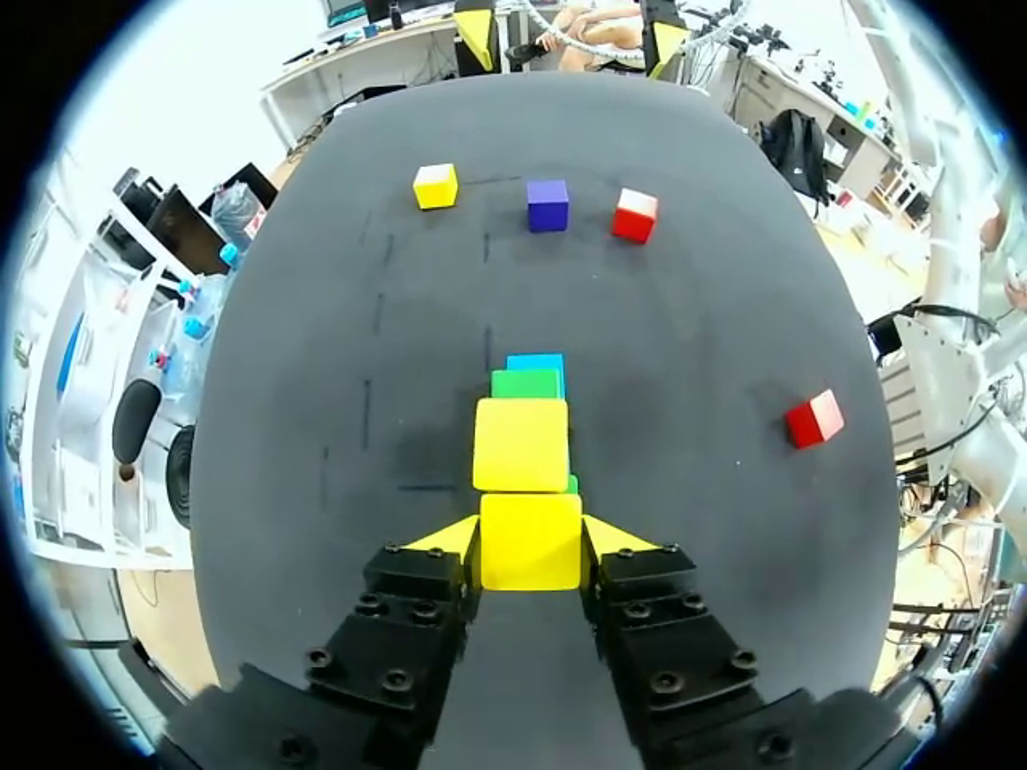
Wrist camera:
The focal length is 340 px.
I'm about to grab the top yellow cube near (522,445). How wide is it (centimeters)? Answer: About 3.0 centimeters
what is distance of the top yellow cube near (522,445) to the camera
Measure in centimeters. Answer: About 10.6 centimeters
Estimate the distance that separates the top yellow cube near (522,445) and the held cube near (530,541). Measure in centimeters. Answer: About 3.1 centimeters
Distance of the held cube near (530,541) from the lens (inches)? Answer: About 3.9 inches
